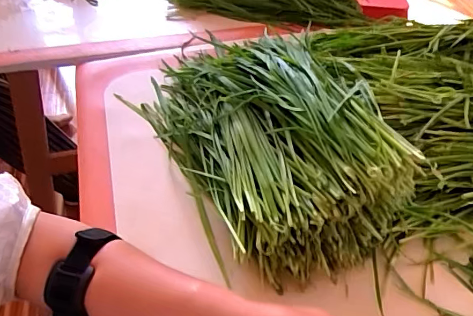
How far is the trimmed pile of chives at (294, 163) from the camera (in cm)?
45.8
